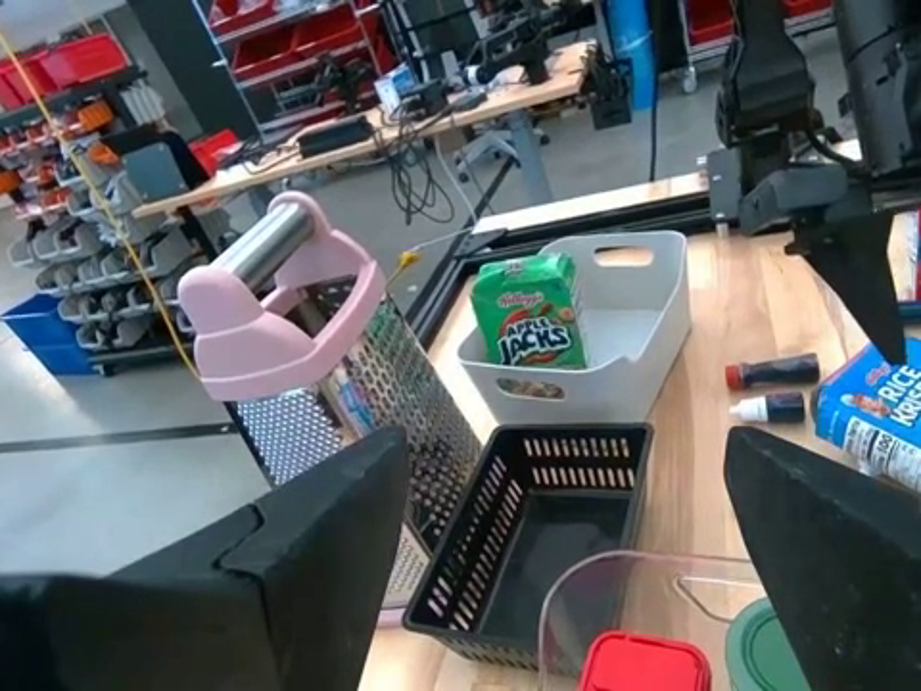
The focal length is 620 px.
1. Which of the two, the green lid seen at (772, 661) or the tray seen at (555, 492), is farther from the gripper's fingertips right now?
the tray
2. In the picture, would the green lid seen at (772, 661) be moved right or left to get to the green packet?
left
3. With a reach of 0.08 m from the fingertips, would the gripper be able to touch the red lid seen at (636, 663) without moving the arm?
nope
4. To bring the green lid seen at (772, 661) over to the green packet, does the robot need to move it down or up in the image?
up
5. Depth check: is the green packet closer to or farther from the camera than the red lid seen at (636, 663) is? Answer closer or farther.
farther
